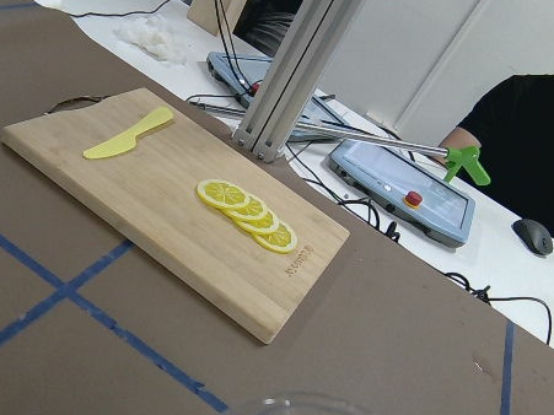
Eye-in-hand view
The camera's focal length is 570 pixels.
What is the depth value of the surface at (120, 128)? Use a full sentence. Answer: From where the picture was taken, the surface at (120, 128) is about 635 millimeters away.
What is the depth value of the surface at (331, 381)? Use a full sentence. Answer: From where the picture was taken, the surface at (331, 381) is about 510 millimeters away.
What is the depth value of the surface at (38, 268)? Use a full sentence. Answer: From where the picture was taken, the surface at (38, 268) is about 451 millimeters away.
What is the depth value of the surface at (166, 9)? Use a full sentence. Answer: From where the picture was taken, the surface at (166, 9) is about 1384 millimeters away.
